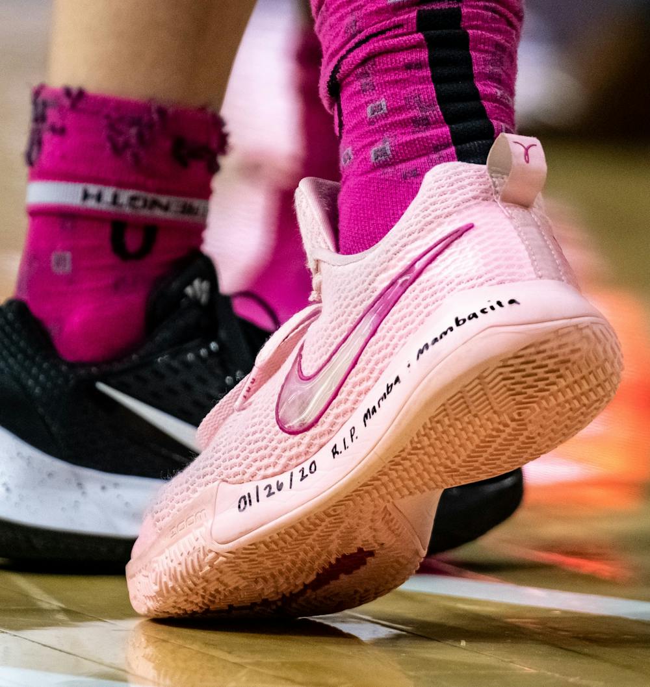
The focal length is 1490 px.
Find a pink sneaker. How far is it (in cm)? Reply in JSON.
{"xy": [381, 399], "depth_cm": 62.1}
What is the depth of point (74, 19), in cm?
92.7
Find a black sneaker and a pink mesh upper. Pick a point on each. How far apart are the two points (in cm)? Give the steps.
Black sneaker: pixel (474, 510), depth ~ 89.0 cm
Pink mesh upper: pixel (351, 293), depth ~ 65.5 cm
Gap across the image ~ 14.4 cm
Depth gap = 89.0 - 65.5 = 23.5 cm
Total distance = sqrt(gap across the image**2 + depth gap**2) = sqrt(14.4**2 + 23.5**2) = 27.6 cm
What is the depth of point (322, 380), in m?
0.657
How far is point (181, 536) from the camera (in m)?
0.693
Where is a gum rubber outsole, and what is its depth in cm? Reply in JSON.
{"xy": [375, 506], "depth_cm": 64.6}
